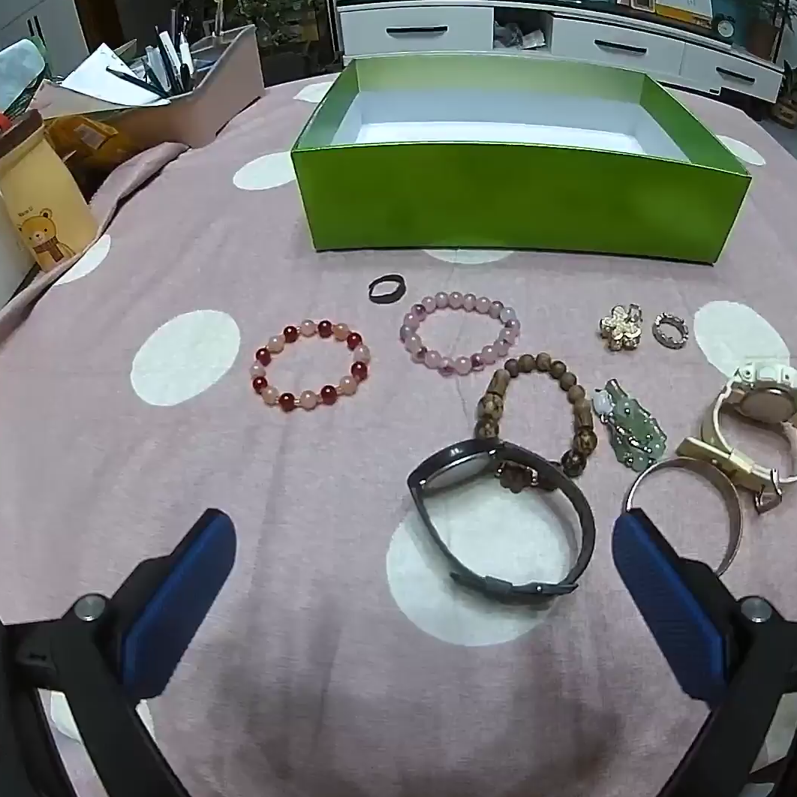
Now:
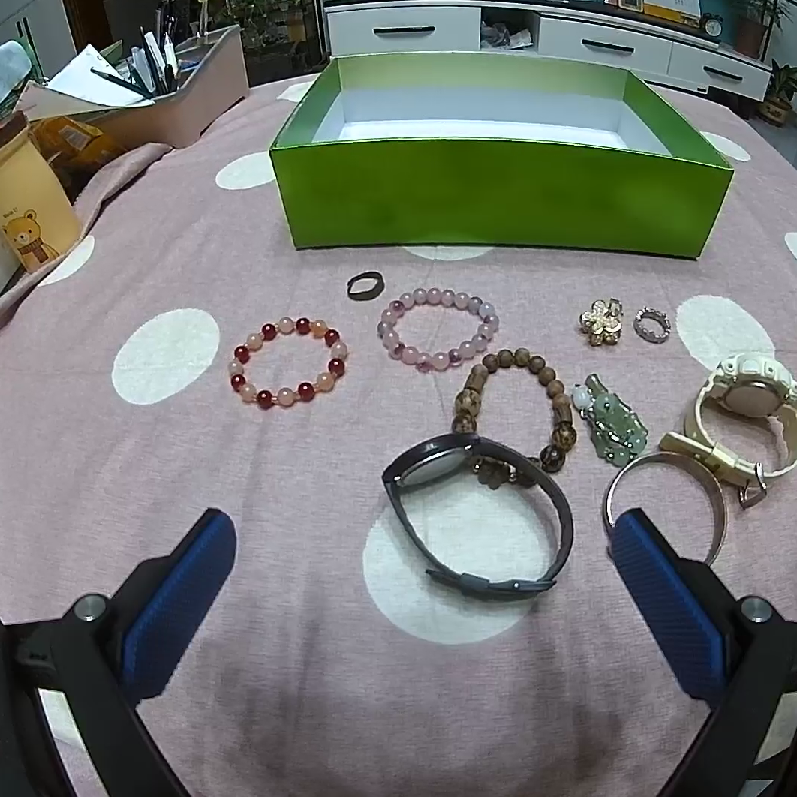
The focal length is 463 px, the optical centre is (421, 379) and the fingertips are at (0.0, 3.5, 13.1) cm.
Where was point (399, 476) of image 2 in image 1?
[423, 480]
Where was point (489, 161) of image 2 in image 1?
[509, 166]
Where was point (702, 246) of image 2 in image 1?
[718, 252]
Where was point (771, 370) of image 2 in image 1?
[787, 377]
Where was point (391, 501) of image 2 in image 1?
[415, 505]
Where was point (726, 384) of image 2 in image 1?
[743, 390]
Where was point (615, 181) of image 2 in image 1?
[633, 187]
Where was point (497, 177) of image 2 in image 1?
[516, 181]
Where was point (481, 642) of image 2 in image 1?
[502, 645]
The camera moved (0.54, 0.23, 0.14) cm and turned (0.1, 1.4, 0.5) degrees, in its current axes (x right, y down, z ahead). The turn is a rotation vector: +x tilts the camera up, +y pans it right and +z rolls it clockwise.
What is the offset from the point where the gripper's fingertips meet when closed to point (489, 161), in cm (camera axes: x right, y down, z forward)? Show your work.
Match in image 1: (509, 166)
Lens distortion: too large to triangulate
Depth ~ 22.7 cm
Right of the camera ~ 3.7 cm
Down from the camera ~ -11.7 cm
Offset = (right, down, depth) - fingertips = (3.7, -11.7, 22.7) - (0.0, 3.5, 13.1) = (3.7, -15.2, 9.6) cm
Would closing now pinch that exact spot? no
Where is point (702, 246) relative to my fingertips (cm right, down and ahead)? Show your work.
Match in image 1: (718, 252)
Lens distortion: too large to triangulate
Depth ~ 26.2 cm
Right of the camera ~ 19.0 cm
Down from the camera ~ -9.0 cm
Offset = (right, down, depth) - fingertips = (19.0, -9.0, 26.2) - (0.0, 3.5, 13.1) = (19.0, -12.5, 13.1) cm
Would closing now pinch that exact spot? no
